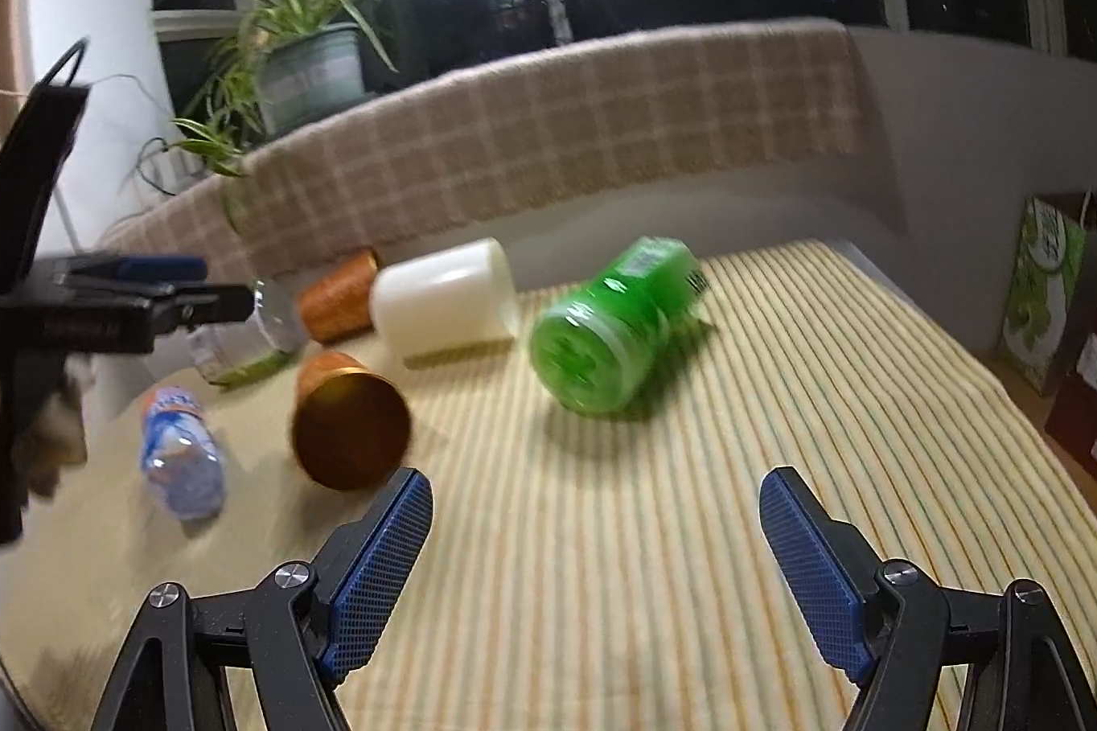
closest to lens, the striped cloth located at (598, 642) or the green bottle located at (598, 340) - The striped cloth.
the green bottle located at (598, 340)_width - 0.058 m.
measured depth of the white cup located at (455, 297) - 0.321 m.
